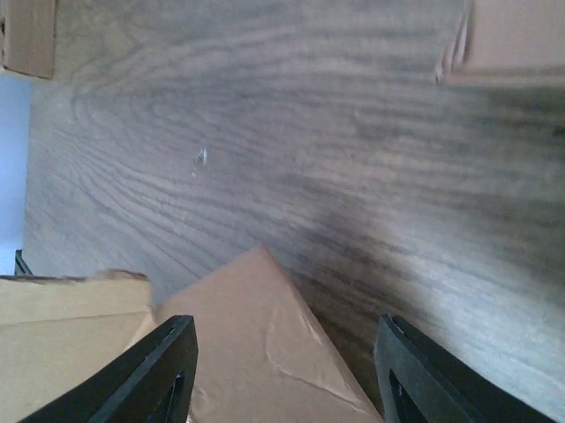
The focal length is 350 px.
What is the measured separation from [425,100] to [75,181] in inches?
16.42

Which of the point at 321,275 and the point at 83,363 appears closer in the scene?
the point at 83,363

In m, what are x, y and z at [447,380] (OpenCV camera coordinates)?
(0.030, 0.030, 0.061)

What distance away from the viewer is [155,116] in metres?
0.281

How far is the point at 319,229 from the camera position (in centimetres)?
17.2

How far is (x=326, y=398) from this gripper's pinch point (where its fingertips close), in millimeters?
44

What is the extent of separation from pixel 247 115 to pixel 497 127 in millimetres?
132

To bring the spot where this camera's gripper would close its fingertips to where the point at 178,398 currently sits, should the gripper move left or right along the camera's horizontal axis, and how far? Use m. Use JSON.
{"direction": "left", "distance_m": 0.027}

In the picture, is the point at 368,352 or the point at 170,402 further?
the point at 368,352

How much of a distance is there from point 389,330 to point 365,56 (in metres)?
0.120

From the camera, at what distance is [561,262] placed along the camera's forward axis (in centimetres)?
10.8

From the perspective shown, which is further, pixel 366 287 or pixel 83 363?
pixel 366 287

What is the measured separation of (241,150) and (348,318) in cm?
11.5

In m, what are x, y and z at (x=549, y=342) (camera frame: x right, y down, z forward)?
(0.087, 0.042, 0.110)

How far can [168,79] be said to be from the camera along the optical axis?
0.879 feet

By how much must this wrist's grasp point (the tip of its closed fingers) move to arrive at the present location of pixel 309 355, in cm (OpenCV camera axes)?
(0.9, 2.0, 3.3)

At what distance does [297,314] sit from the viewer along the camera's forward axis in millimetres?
137

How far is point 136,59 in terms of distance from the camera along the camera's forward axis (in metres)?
0.305

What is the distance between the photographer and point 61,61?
0.450 metres

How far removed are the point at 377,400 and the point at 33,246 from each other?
0.611 meters

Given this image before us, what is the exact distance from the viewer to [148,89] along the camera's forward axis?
289mm

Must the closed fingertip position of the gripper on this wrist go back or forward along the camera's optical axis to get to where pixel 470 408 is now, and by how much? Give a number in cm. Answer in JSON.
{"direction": "back", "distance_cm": 4.2}

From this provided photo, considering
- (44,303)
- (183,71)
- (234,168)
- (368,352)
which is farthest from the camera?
(183,71)

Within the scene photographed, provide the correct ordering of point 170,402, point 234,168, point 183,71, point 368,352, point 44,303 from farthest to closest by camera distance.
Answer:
point 183,71 > point 234,168 > point 368,352 > point 44,303 > point 170,402

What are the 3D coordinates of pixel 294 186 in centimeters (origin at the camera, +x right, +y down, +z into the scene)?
(0.7, -1.3, 18.2)

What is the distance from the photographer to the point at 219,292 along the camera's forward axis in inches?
5.56
